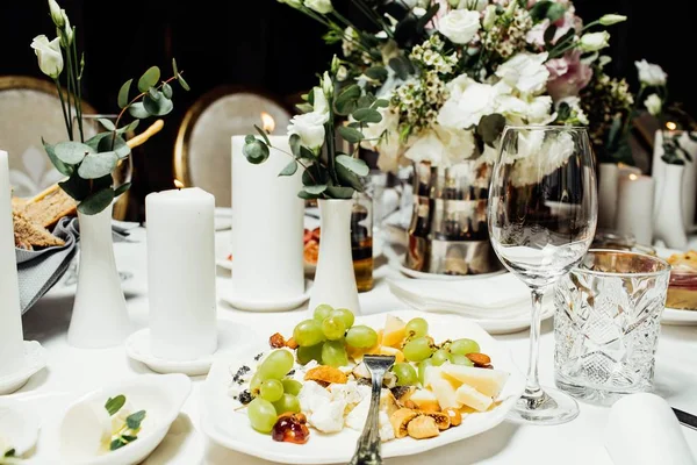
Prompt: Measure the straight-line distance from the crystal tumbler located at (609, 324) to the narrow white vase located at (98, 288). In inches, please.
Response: That's roughly 17.1 inches.

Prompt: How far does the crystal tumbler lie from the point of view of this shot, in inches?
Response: About 34.6 inches from the camera.

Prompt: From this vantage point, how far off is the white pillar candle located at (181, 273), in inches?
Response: Roughly 35.8 inches.

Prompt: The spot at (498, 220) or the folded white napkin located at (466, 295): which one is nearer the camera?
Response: The spot at (498, 220) is nearer the lens.

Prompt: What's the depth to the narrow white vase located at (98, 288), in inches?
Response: 38.0 inches from the camera.

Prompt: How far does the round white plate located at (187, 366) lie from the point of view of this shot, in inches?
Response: 35.3 inches from the camera.

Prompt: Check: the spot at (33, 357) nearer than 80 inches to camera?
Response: yes

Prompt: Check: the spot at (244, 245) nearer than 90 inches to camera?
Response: yes

